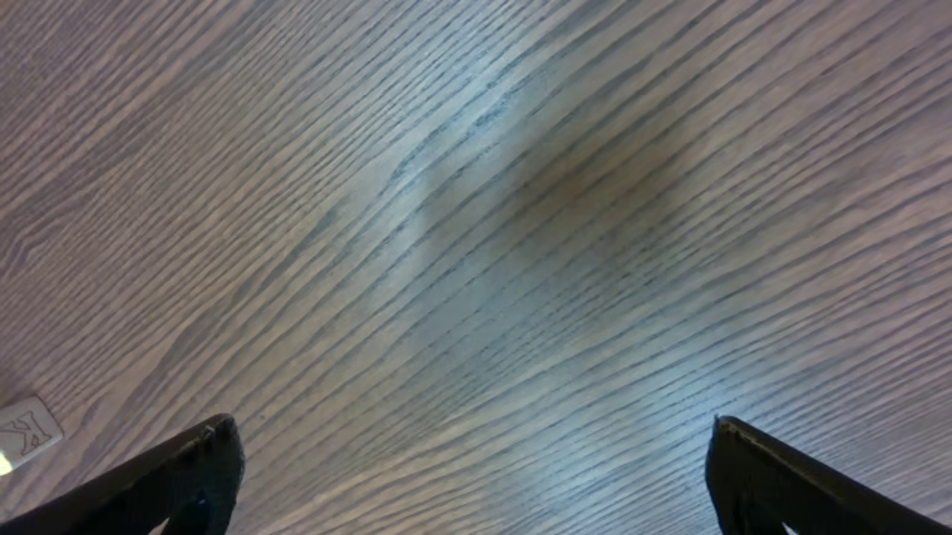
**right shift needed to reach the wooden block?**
No

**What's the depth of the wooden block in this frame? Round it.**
About 11 in

